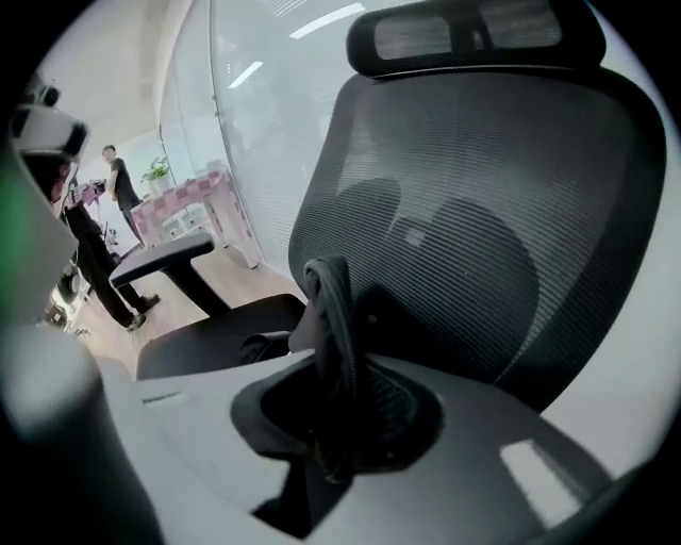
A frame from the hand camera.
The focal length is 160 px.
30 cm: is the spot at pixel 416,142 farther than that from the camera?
No
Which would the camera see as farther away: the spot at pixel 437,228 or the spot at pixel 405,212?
The spot at pixel 405,212
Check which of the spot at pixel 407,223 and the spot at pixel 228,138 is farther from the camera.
The spot at pixel 228,138
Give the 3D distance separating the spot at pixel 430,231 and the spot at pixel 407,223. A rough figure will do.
3 cm
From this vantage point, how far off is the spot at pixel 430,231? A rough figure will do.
15 cm
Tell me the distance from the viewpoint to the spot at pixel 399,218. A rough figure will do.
18 cm
